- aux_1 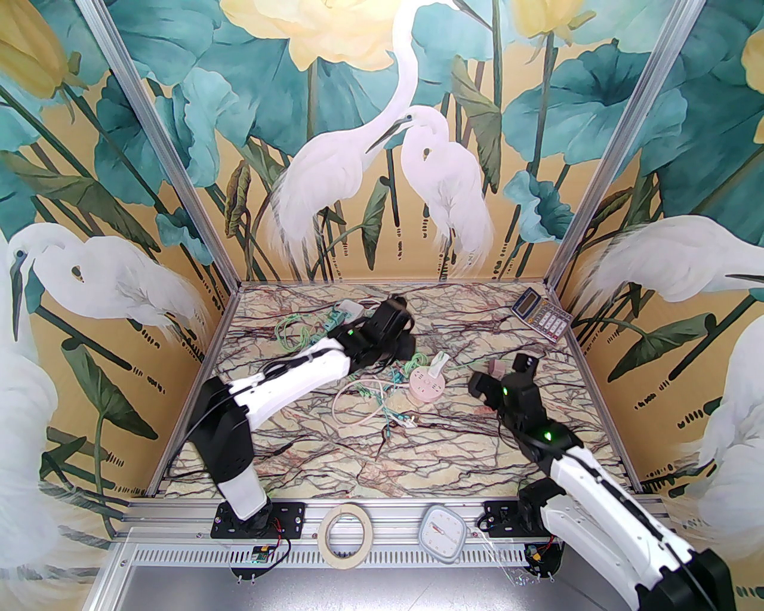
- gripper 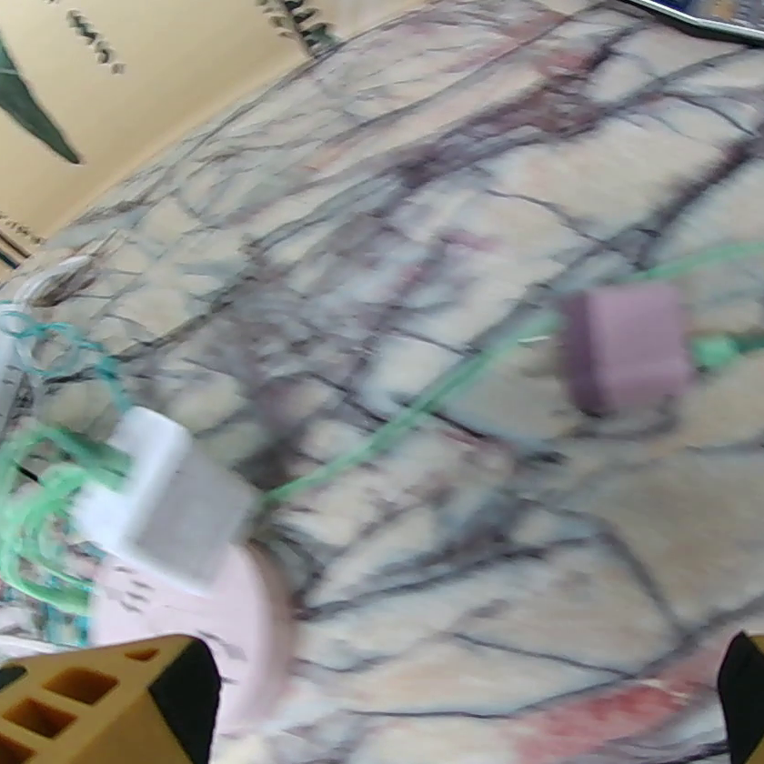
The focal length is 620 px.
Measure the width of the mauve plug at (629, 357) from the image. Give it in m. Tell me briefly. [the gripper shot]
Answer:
Maybe 0.047 metres.
